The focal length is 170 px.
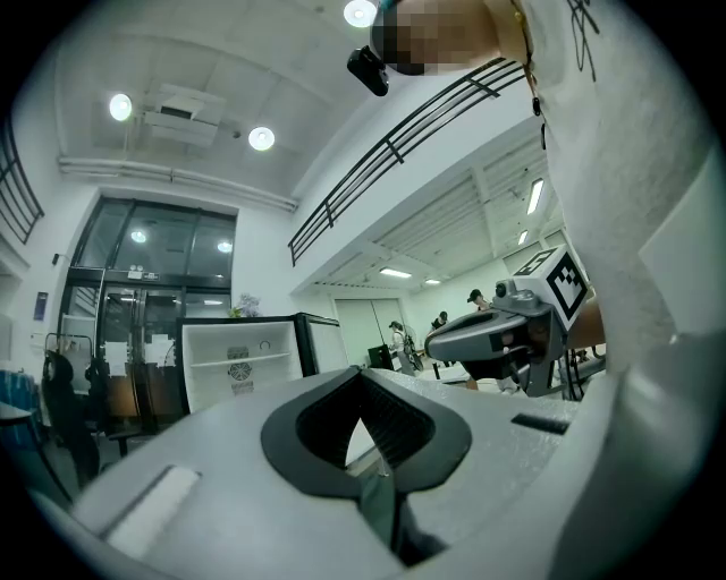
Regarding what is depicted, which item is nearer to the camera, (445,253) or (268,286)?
(268,286)

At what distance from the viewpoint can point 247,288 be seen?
3.10 meters

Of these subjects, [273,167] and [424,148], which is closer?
[424,148]

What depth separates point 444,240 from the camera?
11.251 ft

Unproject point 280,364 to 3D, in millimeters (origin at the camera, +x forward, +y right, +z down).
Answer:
(708, -372, 353)

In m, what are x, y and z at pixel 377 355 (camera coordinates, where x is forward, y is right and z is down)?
(4.494, 0.429, 1.851)

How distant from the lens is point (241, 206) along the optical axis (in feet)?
11.43

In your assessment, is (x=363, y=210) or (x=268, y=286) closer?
(x=363, y=210)

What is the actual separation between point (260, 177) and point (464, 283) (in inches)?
282.27

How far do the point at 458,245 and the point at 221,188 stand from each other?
5872 millimetres

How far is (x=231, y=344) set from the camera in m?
0.61

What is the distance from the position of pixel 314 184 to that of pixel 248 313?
4164 millimetres

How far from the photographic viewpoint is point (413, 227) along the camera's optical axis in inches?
110.16

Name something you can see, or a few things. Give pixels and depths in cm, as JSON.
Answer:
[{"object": "distant fridge", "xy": [237, 364], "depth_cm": 58.6}]

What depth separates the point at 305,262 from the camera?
3405 mm

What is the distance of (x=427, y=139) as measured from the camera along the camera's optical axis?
66.89 inches

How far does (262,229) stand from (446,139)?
160.22 inches

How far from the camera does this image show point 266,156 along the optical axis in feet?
10.35
